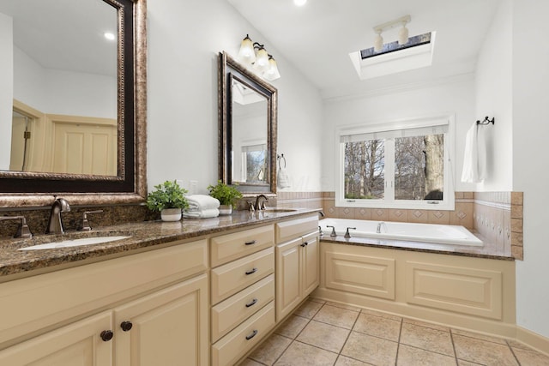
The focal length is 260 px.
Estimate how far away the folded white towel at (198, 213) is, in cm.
161.6
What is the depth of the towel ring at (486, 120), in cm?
245.2
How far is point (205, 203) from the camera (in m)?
1.630
